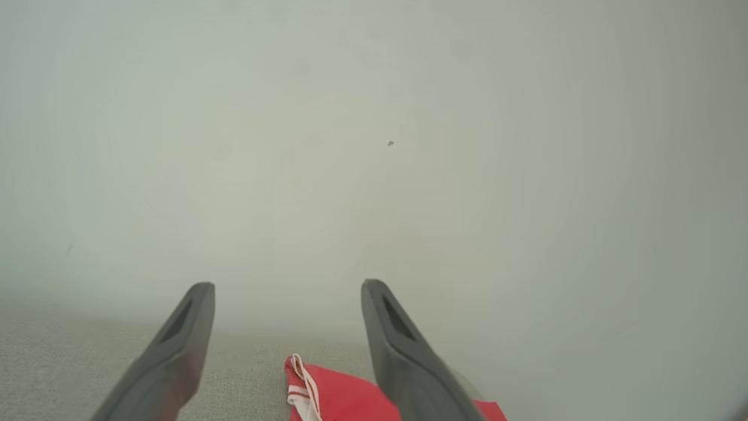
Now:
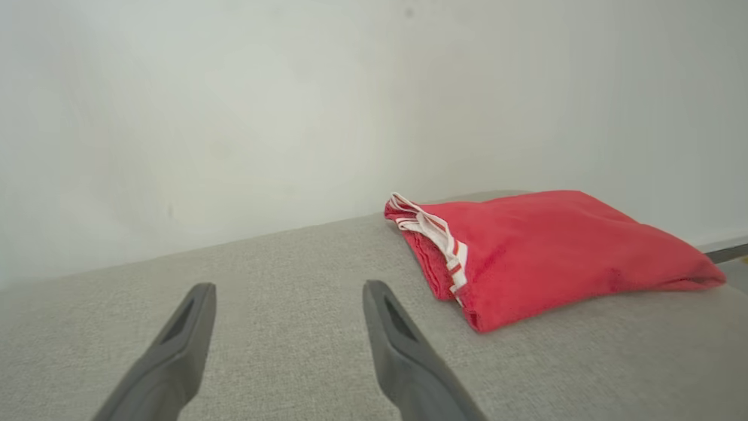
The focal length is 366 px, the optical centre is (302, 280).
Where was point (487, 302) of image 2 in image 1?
out of view
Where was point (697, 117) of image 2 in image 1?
[645, 328]
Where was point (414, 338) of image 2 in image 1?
on the gripper
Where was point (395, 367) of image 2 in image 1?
on the gripper
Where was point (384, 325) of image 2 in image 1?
on the gripper
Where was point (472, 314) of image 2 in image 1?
out of view
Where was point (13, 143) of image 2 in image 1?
out of view
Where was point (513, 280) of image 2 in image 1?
out of view
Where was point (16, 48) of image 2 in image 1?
out of view
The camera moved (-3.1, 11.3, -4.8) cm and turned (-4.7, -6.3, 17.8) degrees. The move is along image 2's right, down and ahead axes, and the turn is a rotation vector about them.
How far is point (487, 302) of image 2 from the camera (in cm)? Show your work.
Same point in image 1: out of view, so can't triangulate
Estimated depth ≈ 23.5 cm
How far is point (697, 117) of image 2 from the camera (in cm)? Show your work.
Same point in image 1: (645, 328)
Lens distortion: too large to triangulate
Estimated depth ≈ 54.9 cm
